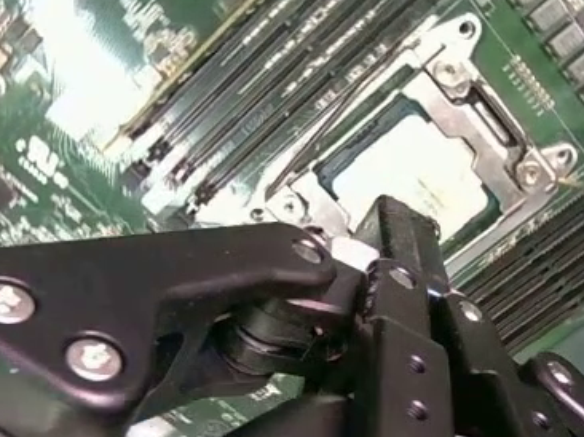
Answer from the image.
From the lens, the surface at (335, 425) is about 81 mm away.
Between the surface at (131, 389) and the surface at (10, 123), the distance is 184 mm.
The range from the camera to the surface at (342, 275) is 122 mm.
